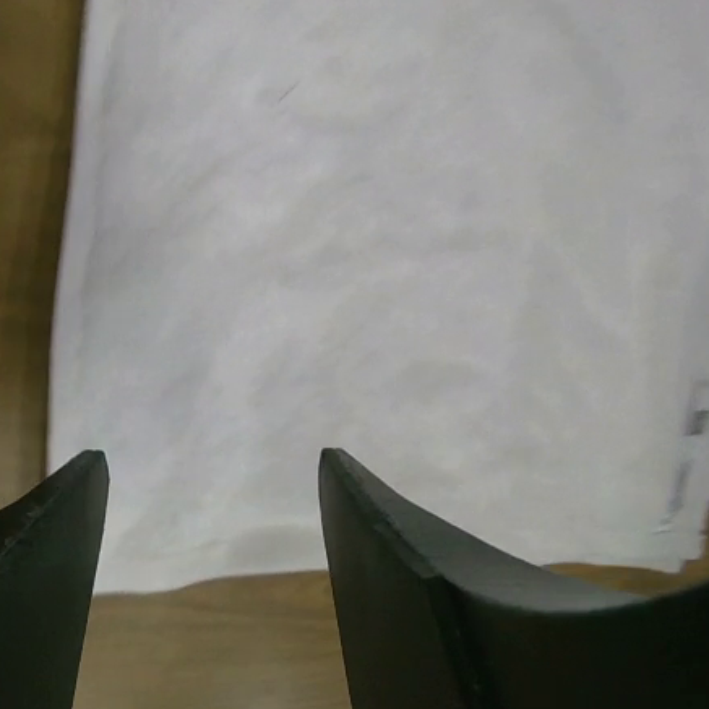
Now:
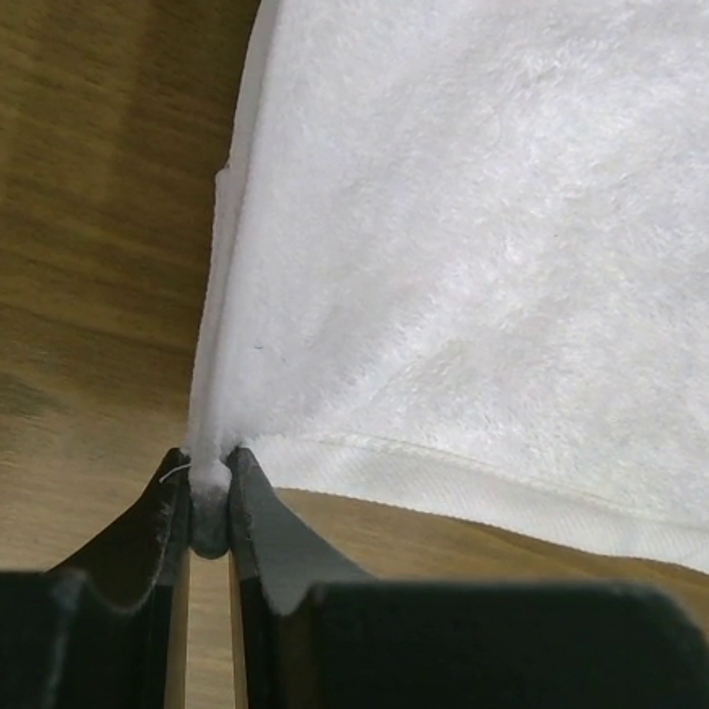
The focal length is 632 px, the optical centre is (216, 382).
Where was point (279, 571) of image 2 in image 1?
on the gripper
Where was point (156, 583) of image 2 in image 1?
on the gripper
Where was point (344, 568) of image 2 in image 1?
on the gripper
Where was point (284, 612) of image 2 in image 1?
on the gripper
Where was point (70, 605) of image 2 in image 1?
on the gripper
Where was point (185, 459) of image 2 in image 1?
on the gripper
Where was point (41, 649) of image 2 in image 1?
on the gripper
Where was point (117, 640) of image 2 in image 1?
on the gripper
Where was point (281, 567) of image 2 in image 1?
on the gripper
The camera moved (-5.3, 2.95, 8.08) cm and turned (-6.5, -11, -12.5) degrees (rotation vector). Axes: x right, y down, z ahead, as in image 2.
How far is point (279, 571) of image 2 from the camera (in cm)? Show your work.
Same point in image 1: it moves with the camera, so can't triangulate
Depth by eye ≈ 7.6 cm
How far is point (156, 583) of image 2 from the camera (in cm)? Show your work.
Same point in image 1: it moves with the camera, so can't triangulate
Depth by eye ≈ 7.1 cm
